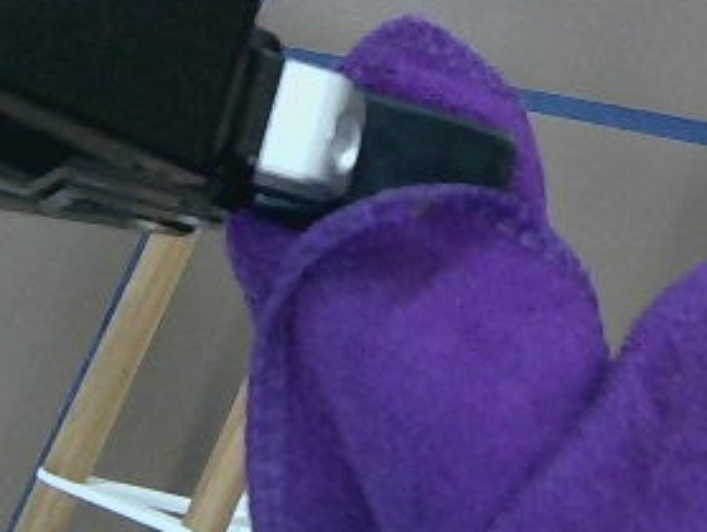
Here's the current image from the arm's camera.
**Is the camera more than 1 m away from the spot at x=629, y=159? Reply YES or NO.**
NO.

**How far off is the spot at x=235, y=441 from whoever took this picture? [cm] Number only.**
41

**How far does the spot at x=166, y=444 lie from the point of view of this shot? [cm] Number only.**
58

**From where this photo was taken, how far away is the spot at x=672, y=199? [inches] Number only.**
18

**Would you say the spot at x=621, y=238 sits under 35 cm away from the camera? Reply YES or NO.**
NO.

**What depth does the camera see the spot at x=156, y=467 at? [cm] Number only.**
57

